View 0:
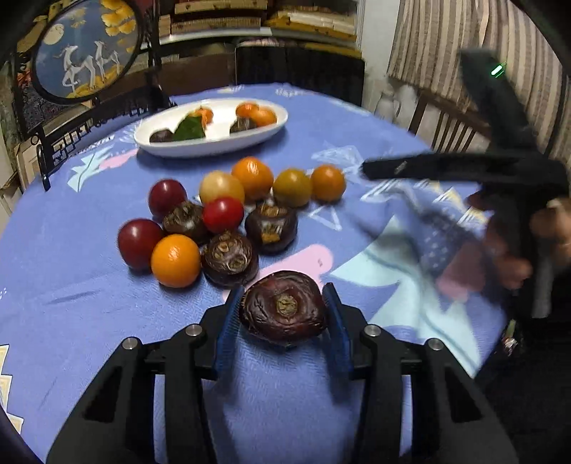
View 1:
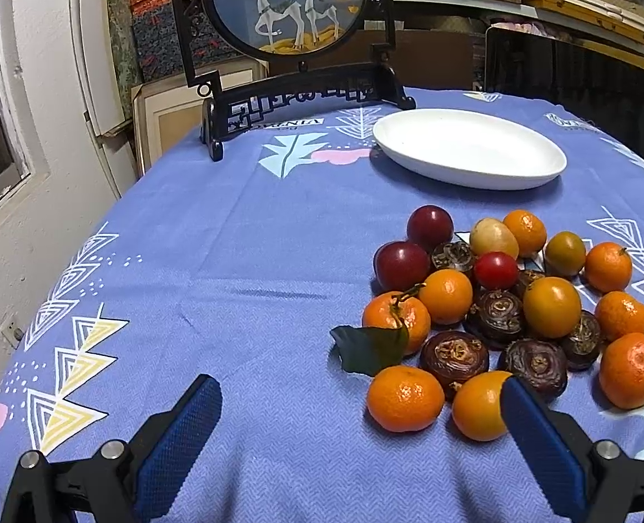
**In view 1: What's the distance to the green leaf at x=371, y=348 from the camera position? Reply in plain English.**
The green leaf at x=371, y=348 has a depth from the camera of 0.178m.

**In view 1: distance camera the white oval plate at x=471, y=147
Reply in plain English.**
The picture puts the white oval plate at x=471, y=147 at a depth of 0.432m.

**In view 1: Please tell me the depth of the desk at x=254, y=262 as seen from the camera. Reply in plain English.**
The distance from the camera to the desk at x=254, y=262 comes out to 0.285m.

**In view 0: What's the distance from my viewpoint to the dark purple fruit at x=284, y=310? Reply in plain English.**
The dark purple fruit at x=284, y=310 has a depth from the camera of 0.101m.

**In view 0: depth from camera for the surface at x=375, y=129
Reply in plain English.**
The distance from the camera to the surface at x=375, y=129 is 0.386m.

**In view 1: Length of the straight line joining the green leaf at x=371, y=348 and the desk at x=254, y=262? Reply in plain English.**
The vector from the green leaf at x=371, y=348 to the desk at x=254, y=262 has a length of 0.143m.

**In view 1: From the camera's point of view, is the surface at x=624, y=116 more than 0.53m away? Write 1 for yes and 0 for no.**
1

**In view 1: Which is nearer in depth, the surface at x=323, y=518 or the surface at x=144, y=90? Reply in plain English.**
For the surface at x=323, y=518 versus the surface at x=144, y=90, closer to the camera is the surface at x=323, y=518.

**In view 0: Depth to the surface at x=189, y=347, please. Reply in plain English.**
Measured from the camera, the surface at x=189, y=347 is 0.066m away.

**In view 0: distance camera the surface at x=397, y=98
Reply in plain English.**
The surface at x=397, y=98 lies at roughly 1.170m from the camera.

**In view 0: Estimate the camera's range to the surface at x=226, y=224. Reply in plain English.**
In camera coordinates, the surface at x=226, y=224 has a depth of 0.152m.

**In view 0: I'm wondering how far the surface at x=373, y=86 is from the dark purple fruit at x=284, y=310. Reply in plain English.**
distance from the dark purple fruit at x=284, y=310 to the surface at x=373, y=86 is roughly 1.822m

